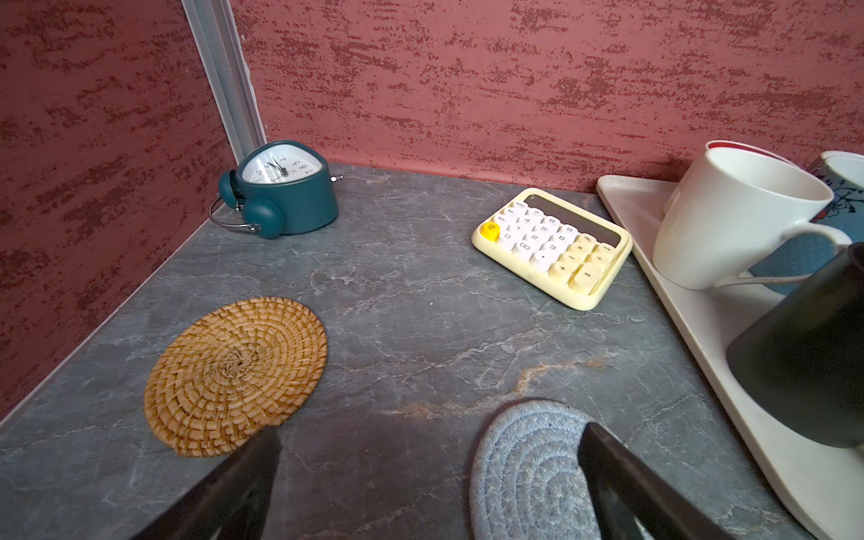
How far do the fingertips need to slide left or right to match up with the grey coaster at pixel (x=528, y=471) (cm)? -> Should be 5.8 cm right.
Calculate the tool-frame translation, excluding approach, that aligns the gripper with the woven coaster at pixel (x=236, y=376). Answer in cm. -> Move 12.4 cm left and 6.2 cm down.
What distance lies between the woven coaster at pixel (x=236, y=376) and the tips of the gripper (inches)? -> About 6.5 in straight-line.
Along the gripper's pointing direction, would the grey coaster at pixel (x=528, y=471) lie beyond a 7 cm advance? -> no
